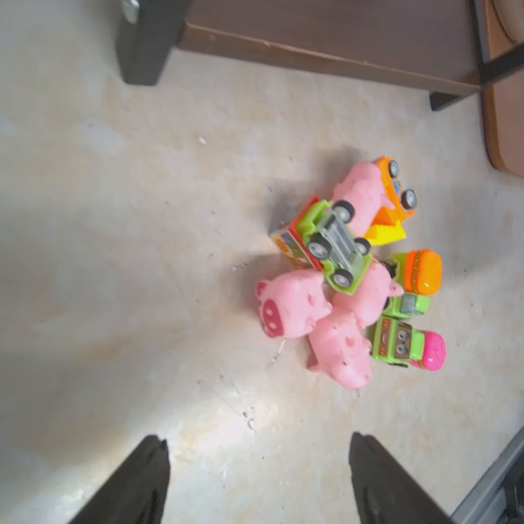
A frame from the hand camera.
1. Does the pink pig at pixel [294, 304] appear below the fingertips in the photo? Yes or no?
no
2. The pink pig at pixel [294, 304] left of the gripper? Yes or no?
no
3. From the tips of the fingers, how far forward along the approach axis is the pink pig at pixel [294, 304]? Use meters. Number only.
0.057
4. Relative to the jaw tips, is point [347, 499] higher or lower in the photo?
lower
